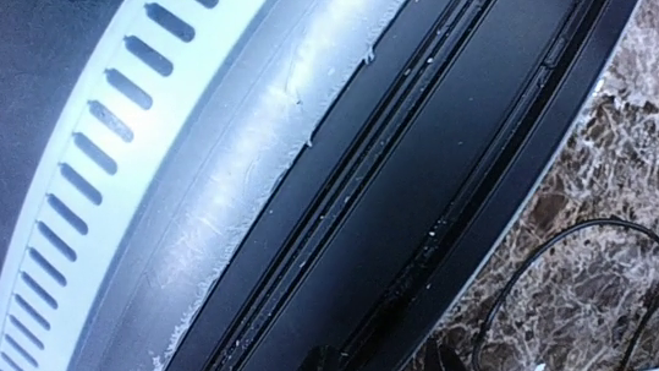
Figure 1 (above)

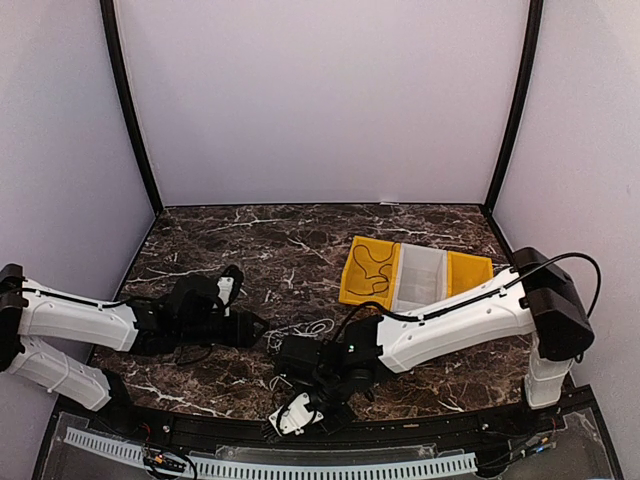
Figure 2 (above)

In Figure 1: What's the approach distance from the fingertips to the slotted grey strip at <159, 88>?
That'd be 4 cm.
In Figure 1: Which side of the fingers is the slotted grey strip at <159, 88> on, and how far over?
Around 6 cm to the left.
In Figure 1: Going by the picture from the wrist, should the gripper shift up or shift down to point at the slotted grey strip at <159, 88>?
Up, toward the slotted grey strip at <159, 88>.
